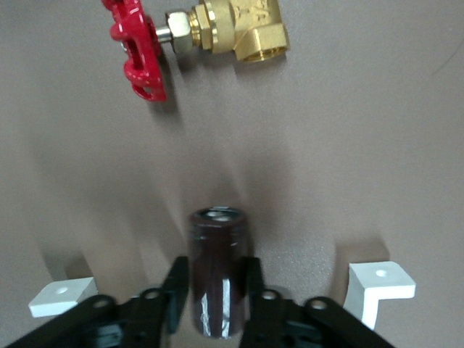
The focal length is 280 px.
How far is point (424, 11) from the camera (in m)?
0.135
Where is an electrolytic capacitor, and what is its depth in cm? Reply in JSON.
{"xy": [217, 246], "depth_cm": 13.3}
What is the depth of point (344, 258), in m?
0.162
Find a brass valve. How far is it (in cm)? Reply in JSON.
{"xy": [233, 29], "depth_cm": 11.7}
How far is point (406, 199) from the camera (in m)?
0.155
